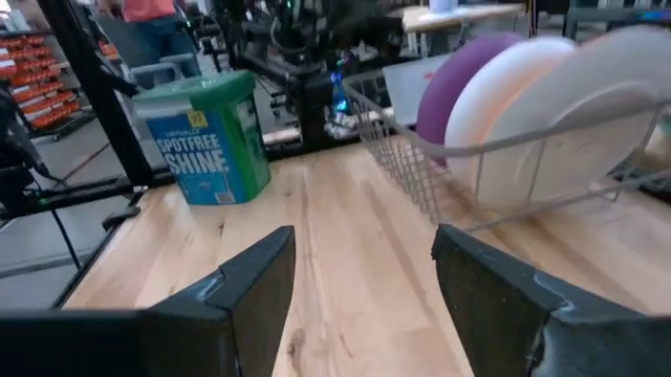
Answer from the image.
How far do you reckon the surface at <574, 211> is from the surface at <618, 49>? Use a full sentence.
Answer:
distance from the surface at <574, 211> to the surface at <618, 49> is roughly 19.9 cm
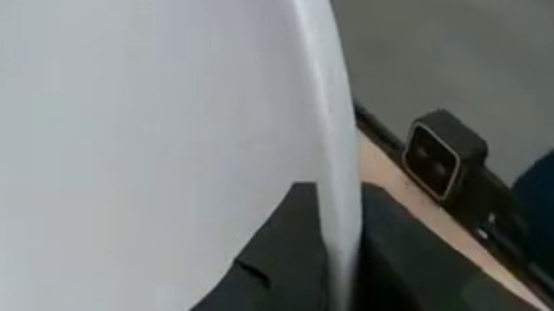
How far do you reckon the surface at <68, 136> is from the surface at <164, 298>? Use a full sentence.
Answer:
distance from the surface at <68, 136> to the surface at <164, 298> is roughly 4.8 cm
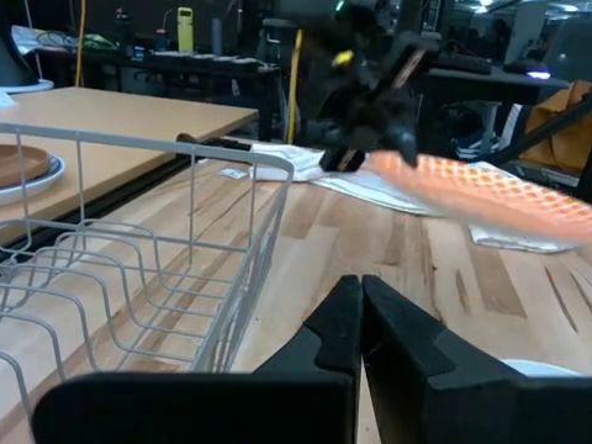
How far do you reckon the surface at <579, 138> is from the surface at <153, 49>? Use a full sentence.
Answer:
distance from the surface at <579, 138> to the surface at <153, 49> is roughly 215.7 cm
